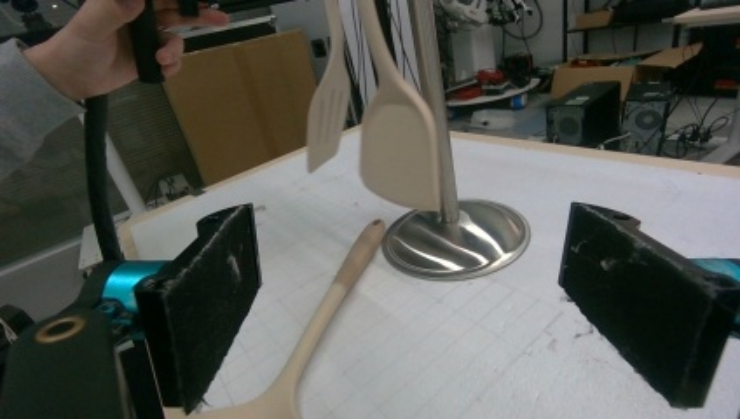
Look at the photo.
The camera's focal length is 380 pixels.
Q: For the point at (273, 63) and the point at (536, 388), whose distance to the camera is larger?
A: point at (273, 63)
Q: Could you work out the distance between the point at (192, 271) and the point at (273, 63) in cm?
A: 209.5
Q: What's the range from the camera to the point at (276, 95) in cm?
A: 201.2
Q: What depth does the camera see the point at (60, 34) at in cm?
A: 31.7
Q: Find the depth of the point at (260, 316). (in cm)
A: 34.3
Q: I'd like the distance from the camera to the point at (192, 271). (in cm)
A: 6.8
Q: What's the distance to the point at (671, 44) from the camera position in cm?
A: 245.2
